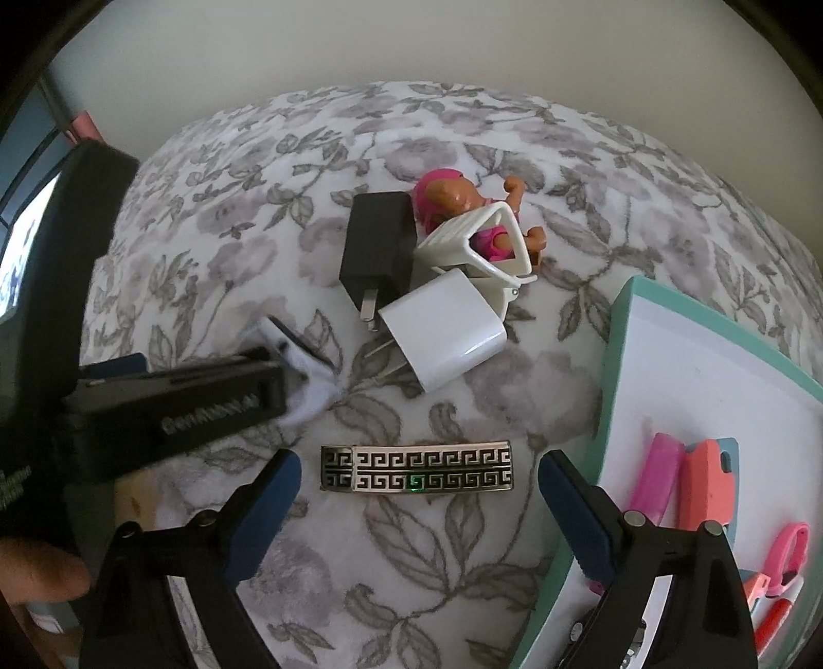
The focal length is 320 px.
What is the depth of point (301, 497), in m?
0.133
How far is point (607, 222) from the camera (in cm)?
16.8
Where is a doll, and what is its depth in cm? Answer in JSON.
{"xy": [453, 193], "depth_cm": 14.3}
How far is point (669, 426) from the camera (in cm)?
11.9
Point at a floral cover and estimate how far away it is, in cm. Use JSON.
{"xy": [453, 556], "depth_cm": 11.7}
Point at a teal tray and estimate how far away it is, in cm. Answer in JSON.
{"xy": [615, 361], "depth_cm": 11.6}
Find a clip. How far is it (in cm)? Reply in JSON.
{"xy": [417, 474], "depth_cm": 11.8}
